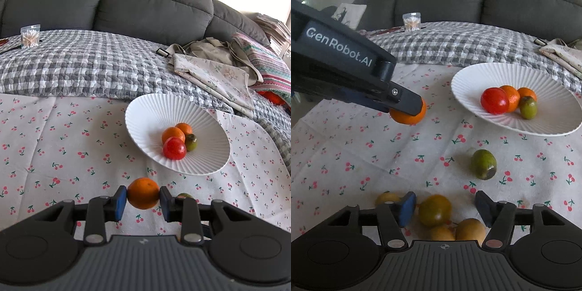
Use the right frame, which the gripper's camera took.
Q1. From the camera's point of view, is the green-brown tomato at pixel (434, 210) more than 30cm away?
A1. No

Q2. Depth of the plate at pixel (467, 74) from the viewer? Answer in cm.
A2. Maybe 26.7cm.

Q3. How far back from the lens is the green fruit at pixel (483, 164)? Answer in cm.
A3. Depth: 15.9cm.

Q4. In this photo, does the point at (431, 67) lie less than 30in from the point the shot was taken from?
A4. Yes

